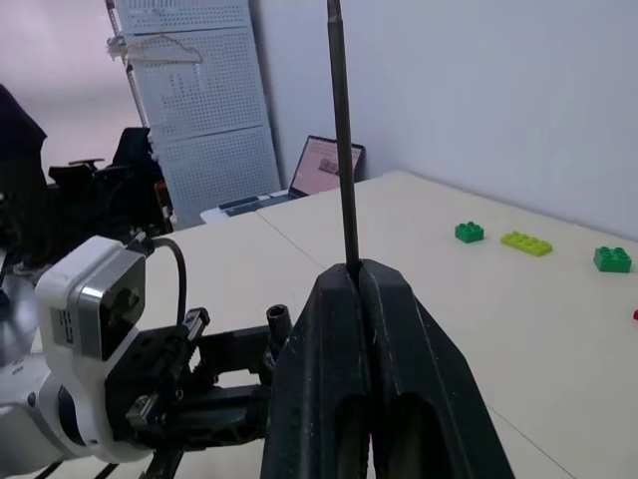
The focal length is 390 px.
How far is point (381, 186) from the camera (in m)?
0.899
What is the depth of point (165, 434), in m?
0.185
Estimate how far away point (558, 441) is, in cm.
29.6
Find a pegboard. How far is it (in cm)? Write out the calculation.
Location: (141, 17)
Edges: (119, 17), (249, 17)
Size in pixels = 249 - 119 = 130 px
Actual size ≈ 44.2 cm
Distance = focal length · actual size / size in pixels = 390 · 44.2 / 130 = 132.6 cm
